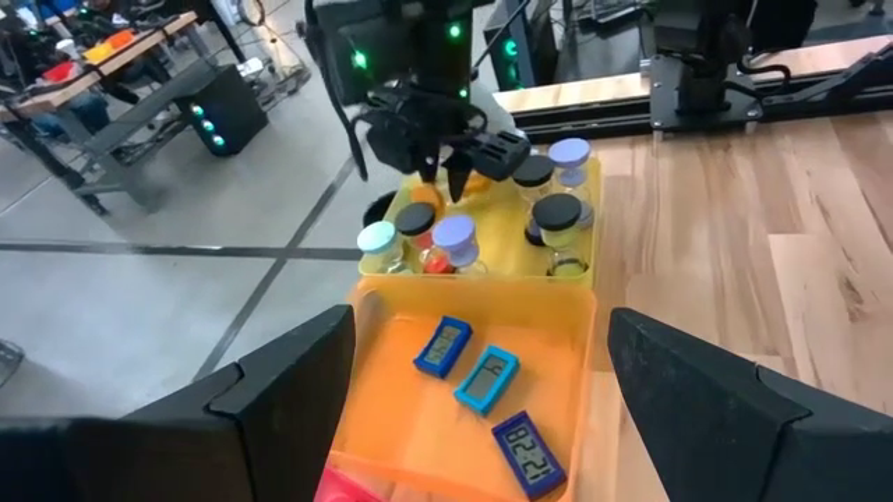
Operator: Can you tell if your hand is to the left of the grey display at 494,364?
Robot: Yes
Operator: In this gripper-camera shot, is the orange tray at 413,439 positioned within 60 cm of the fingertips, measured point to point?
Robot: Yes
